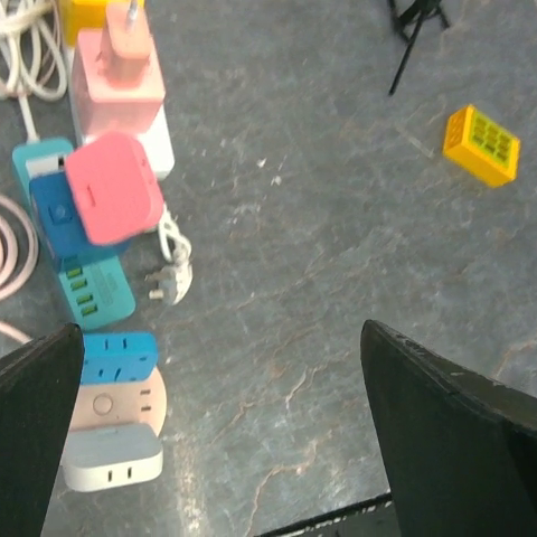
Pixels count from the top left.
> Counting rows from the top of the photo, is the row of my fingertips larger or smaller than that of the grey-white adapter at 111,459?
Smaller.
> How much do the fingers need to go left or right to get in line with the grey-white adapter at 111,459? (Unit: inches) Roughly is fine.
Left 3in.
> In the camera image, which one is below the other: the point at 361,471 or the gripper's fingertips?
The point at 361,471.
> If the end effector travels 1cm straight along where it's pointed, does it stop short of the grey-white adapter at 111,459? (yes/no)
Yes.
